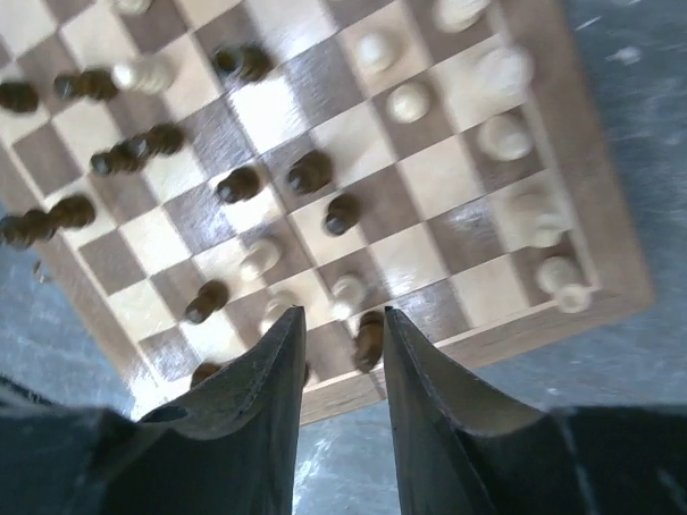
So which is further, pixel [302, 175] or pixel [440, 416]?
pixel [302, 175]
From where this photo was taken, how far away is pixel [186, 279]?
262 mm
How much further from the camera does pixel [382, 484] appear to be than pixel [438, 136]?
101 mm
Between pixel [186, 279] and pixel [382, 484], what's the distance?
185 mm
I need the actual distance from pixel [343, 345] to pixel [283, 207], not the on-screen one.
80 mm
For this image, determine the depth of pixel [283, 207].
240 mm
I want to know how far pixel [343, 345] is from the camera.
260 mm
